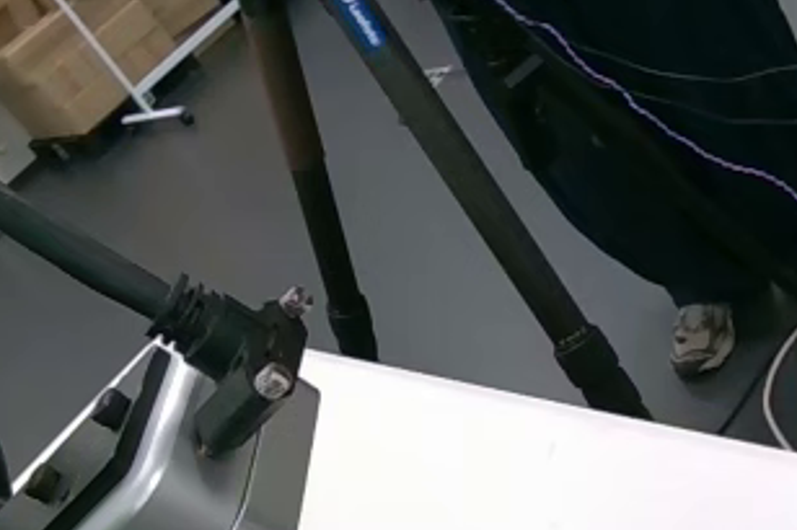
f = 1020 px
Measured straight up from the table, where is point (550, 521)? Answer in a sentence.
Its height is 0.000 metres.
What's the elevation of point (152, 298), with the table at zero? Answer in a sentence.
It's 0.376 metres up.
